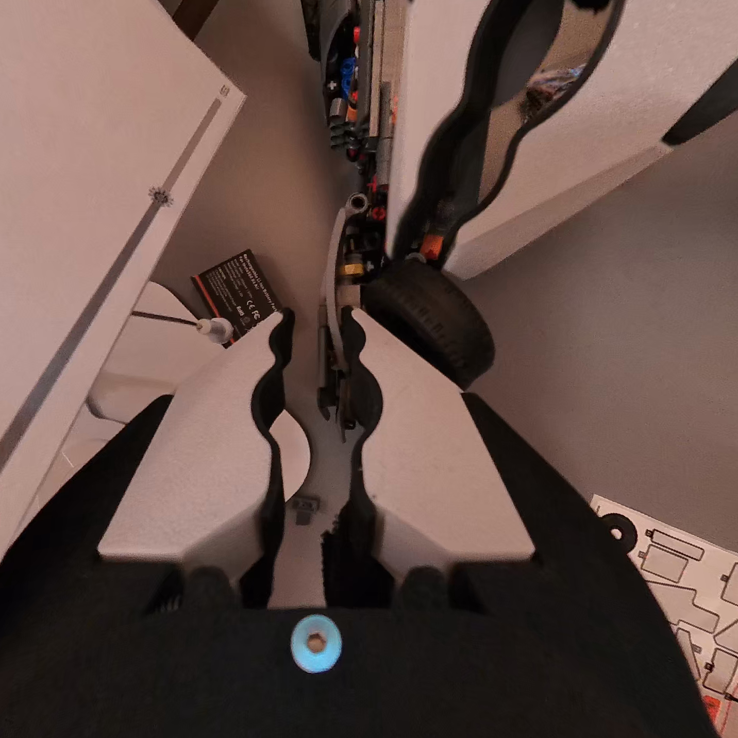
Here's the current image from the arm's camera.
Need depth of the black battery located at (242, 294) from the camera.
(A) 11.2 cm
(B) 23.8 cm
B
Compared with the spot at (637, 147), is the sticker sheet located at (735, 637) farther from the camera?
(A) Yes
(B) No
A
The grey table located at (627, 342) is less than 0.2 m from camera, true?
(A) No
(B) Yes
A
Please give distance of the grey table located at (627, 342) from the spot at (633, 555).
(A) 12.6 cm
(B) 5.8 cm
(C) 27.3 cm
A
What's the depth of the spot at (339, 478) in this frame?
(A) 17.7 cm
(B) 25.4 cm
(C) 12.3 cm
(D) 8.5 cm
B
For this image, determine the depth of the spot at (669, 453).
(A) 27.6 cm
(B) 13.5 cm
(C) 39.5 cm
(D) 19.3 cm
A
